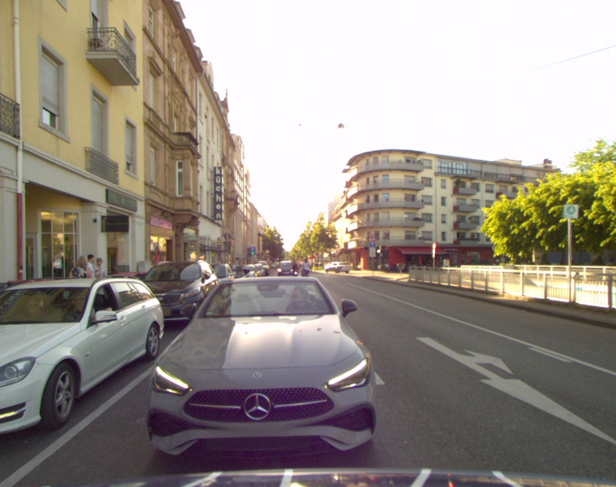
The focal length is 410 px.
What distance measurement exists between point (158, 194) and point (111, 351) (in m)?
17.2

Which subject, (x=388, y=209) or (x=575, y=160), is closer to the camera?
(x=575, y=160)

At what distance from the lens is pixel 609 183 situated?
27774 millimetres

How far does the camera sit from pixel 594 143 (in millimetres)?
43309

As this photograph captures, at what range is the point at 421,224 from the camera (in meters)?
62.3

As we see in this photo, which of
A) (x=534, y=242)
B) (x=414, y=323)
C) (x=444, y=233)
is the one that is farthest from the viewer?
(x=444, y=233)

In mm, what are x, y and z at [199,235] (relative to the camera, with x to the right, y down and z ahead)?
(-8191, -593, 30026)

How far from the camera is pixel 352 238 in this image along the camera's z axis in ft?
248

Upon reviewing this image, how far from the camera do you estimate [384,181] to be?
6116 cm

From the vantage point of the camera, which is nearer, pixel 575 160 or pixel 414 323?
pixel 414 323

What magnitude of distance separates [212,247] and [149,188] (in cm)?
1393

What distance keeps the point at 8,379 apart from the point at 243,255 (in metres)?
57.9

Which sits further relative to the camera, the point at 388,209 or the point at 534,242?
the point at 388,209

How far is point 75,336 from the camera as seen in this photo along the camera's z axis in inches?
171

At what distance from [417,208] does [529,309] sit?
2039 inches

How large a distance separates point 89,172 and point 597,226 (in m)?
30.3

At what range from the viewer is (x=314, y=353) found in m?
3.45

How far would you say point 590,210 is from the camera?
87.9 ft

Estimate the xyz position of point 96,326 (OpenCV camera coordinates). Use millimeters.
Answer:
(-2515, 982, 4643)

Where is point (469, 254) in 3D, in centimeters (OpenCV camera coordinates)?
(2639, 193, 6861)

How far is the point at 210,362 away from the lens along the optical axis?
322cm

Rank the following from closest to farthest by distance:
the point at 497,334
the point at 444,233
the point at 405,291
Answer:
the point at 497,334 → the point at 405,291 → the point at 444,233

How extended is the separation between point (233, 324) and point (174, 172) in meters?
20.2
